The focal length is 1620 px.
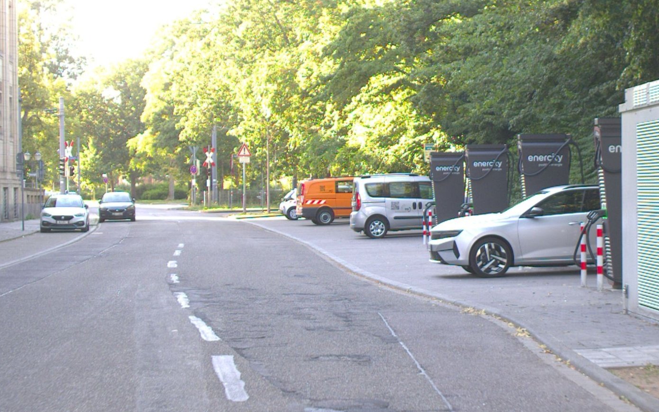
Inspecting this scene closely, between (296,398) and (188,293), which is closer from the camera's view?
(296,398)

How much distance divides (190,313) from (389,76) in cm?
4572

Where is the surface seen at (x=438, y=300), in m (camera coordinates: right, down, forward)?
(1.48, 1.26, 21.84)

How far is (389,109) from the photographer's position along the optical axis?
2564 inches

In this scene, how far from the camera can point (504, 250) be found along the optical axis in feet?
85.2

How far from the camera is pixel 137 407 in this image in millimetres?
11038

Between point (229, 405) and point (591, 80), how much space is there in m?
29.5

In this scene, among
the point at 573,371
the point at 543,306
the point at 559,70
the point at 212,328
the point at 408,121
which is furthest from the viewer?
the point at 408,121

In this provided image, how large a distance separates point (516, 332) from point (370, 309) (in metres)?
3.65

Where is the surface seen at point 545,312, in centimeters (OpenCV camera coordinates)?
(250, 122, 1871)

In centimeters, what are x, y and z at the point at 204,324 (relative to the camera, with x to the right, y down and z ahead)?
(-135, 127, 1757)

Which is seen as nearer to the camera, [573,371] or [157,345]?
[573,371]

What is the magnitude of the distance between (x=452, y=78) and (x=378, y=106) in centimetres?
1456

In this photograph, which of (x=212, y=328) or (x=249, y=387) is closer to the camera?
(x=249, y=387)

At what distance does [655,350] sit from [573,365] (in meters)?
0.99

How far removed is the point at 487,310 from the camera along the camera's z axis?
781 inches

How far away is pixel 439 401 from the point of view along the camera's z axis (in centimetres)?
1132

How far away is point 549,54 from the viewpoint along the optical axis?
39.8 metres

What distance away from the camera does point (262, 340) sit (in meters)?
15.9

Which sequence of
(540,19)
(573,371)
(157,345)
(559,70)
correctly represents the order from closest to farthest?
(573,371) → (157,345) → (559,70) → (540,19)

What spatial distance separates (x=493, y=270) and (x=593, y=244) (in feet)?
5.53

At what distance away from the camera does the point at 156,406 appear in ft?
36.3

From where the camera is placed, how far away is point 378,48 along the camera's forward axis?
195 ft
